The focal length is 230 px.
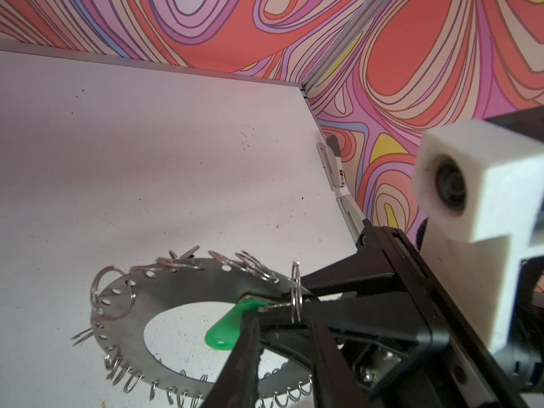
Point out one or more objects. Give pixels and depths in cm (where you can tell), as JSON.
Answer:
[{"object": "key ring", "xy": [197, 285]}, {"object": "table", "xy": [98, 158], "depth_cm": 37.7}, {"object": "upright wire ring", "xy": [295, 293]}, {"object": "green key", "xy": [226, 328], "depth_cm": 12.2}]

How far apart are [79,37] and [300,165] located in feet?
1.651

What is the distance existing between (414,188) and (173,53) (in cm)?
60.3

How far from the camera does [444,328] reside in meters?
0.094

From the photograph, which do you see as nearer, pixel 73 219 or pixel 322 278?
pixel 322 278

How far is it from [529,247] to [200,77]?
621 millimetres

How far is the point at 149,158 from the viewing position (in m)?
0.419

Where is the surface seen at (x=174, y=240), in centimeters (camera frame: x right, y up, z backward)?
(-16.1, -5.6, -39.3)

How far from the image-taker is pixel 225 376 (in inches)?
2.58

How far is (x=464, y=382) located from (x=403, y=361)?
22 mm

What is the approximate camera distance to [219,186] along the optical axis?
47.3 cm

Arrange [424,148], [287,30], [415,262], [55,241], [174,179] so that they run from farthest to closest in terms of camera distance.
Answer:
[287,30], [174,179], [55,241], [415,262], [424,148]

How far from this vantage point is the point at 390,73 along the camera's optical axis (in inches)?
24.24

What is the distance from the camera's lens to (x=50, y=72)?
15.27 inches

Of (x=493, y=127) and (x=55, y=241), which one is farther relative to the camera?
(x=55, y=241)

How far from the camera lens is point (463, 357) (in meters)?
0.090

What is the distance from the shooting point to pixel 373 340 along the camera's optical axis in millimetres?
99

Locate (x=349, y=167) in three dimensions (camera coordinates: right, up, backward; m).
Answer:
(0.270, 0.120, -0.775)
